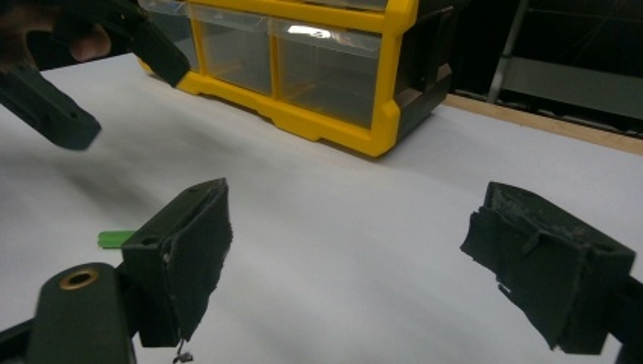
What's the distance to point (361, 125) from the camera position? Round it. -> That's 30cm.
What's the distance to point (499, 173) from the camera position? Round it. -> That's 29cm.
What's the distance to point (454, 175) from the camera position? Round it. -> That's 28cm.
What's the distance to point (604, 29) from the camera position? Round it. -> That's 127cm.
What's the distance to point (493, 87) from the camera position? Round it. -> That's 150cm.
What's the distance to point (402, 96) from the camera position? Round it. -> That's 28cm.
